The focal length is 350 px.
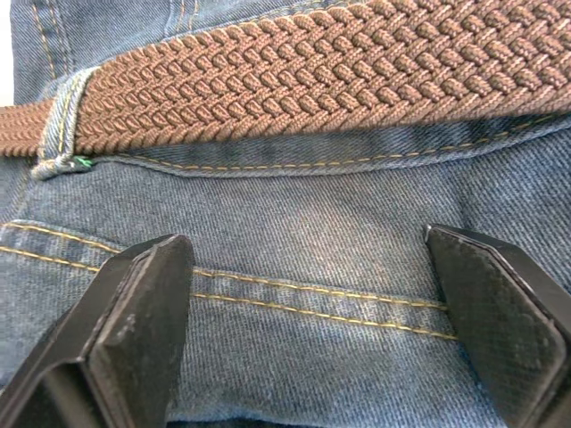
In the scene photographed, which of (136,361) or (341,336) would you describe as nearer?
(136,361)

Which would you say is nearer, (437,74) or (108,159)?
(437,74)

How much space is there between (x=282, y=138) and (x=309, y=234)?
0.031 metres

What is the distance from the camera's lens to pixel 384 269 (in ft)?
0.317

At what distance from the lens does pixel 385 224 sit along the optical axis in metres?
0.102

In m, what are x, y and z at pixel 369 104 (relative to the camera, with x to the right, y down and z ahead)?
(0.021, -0.026, 0.086)

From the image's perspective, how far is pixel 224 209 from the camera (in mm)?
111

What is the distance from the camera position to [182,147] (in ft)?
0.376

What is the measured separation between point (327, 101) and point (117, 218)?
0.241ft

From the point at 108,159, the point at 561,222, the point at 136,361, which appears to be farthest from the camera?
the point at 108,159

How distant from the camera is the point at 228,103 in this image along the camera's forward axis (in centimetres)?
9.7

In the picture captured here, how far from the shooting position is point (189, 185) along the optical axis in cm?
11.5

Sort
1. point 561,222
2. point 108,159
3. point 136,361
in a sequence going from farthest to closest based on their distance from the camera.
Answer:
point 108,159, point 561,222, point 136,361

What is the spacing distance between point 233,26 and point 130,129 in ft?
0.147

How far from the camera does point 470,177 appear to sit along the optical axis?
0.097 meters

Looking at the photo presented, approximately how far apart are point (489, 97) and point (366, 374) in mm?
71

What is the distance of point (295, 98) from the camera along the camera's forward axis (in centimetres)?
9.1

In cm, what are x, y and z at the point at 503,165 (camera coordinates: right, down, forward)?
(5.9, -1.2, 9.3)

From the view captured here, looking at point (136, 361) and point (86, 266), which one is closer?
point (136, 361)

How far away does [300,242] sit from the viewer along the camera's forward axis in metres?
0.103

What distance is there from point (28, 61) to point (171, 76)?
10.1cm

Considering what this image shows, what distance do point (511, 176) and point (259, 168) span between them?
71 mm

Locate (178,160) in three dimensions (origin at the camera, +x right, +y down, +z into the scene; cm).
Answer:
(-3.4, -1.7, 11.5)
